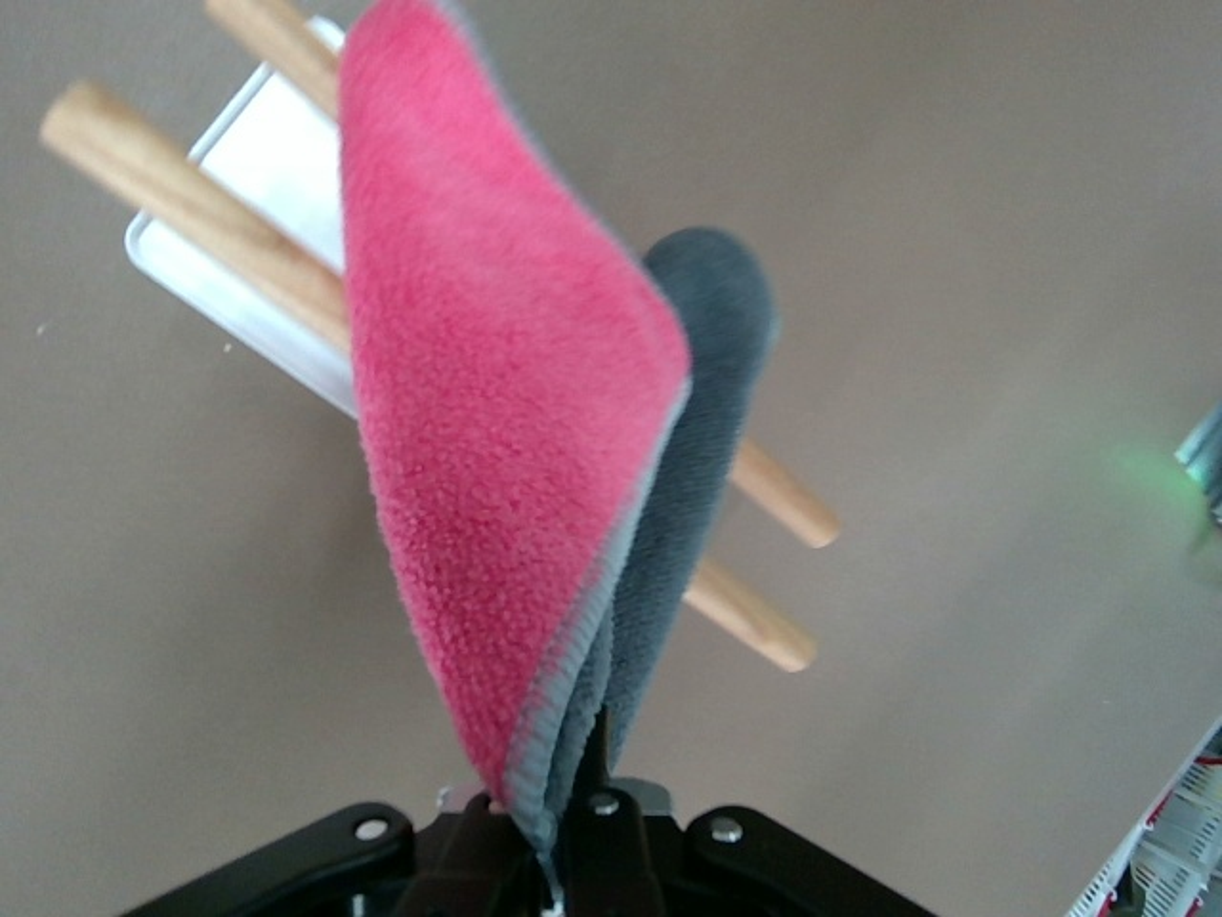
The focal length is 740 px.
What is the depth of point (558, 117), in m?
0.288
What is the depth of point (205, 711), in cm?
30.3
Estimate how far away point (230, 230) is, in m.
0.147
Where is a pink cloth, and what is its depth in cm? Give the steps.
Position in the image: (520, 354)
Edge pixels: (359, 406), (686, 378)
Span in the image = sqrt((686 - 359)**2 + (406 - 378)**2) = 328 px
Real span ~ 6.1 cm
Distance from the camera = focal length * real span / span in the image = 740 * 6.1 / 328 = 13.8 cm
